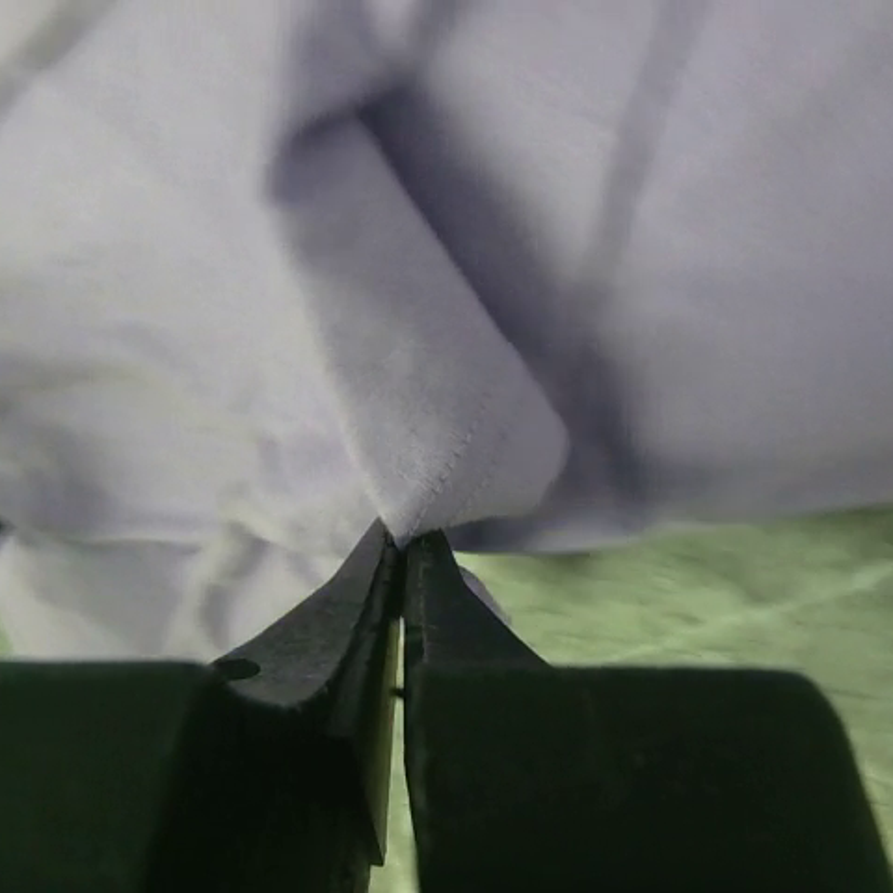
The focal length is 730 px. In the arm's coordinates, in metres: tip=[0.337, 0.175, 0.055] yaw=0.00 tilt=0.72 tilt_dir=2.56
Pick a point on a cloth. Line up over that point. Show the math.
Cloth: at (201, 287)
Spot straight below the gripper: (506, 458)
Gap right in the image ≈ -0.100 m
Gap up in the image ≈ 0.026 m
Image right, in the arm's axes = (cos(yaw), sin(yaw)) = (cos(0.00), sin(0.00)) = (1.000, 0.000)
Image up, in the arm's axes = (-sin(yaw), cos(yaw)) = (0.000, 1.000)
Move = gap right × image right + gap up × image up = -0.100 × (1.000, 0.000) + 0.026 × (0.000, 1.000) = (-0.100, 0.026) m
Target = tip + move = (0.337, 0.175) + (-0.100, 0.026) = (0.237, 0.201) m
Distance to move = √((-0.100)² + 0.026²) = 0.103 m
Already lined up (within 0.02 m)? 0.103 ≥ 0.02, so no
